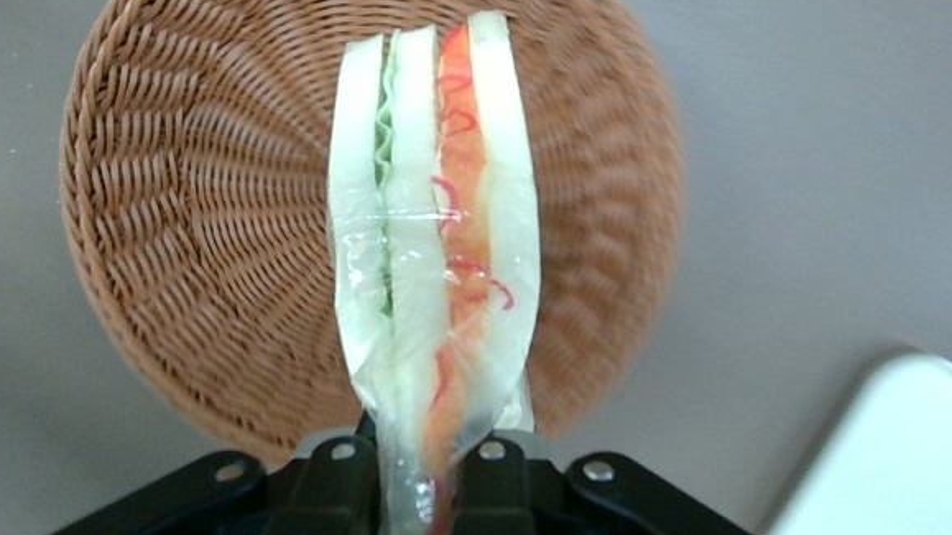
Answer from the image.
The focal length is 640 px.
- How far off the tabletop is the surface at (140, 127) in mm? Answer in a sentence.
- Relative to the tabletop, the height of the surface at (140, 127) is 32 millimeters.
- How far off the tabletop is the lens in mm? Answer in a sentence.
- The camera is 346 millimeters above the tabletop.
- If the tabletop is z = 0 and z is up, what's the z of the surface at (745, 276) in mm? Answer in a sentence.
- Measured up from the tabletop, the surface at (745, 276) is at 0 millimeters.
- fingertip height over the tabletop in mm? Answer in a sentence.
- The tool tip's height over the tabletop is 194 millimeters.
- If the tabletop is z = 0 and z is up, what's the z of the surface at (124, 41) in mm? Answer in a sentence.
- Relative to the tabletop, the height of the surface at (124, 41) is 49 millimeters.
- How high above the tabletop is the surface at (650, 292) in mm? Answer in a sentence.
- Relative to the tabletop, the height of the surface at (650, 292) is 59 millimeters.
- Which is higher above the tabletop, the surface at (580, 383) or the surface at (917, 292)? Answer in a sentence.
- The one that's higher is the surface at (580, 383).
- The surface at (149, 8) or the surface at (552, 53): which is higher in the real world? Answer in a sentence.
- The one that's higher is the surface at (149, 8).
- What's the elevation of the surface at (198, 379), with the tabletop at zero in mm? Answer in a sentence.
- Relative to the tabletop, the height of the surface at (198, 379) is 45 millimeters.
